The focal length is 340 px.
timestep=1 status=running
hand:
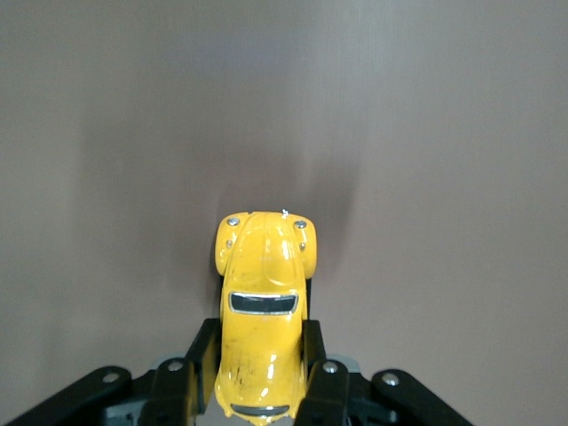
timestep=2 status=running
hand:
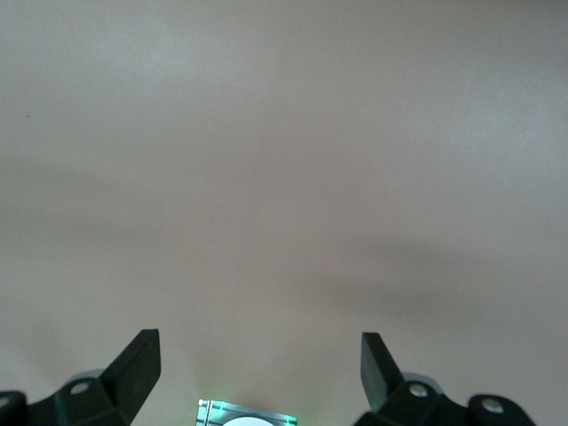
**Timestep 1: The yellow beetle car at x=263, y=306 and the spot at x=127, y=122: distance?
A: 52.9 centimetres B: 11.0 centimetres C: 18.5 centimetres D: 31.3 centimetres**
B

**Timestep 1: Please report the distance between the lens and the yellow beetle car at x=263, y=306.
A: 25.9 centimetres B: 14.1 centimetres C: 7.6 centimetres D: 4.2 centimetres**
B

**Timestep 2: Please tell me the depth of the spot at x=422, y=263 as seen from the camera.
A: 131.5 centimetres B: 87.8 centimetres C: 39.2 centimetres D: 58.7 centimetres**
D

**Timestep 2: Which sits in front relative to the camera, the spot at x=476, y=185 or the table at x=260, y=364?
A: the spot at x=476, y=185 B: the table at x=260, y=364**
A

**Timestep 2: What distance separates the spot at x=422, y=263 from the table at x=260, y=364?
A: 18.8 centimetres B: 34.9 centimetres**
B

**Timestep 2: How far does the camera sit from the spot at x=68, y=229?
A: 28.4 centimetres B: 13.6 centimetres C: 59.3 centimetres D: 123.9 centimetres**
C

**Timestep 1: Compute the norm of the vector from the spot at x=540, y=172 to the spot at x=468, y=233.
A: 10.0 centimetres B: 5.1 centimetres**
B

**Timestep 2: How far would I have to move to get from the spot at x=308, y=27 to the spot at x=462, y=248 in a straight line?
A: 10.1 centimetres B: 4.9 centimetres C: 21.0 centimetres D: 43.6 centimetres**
D

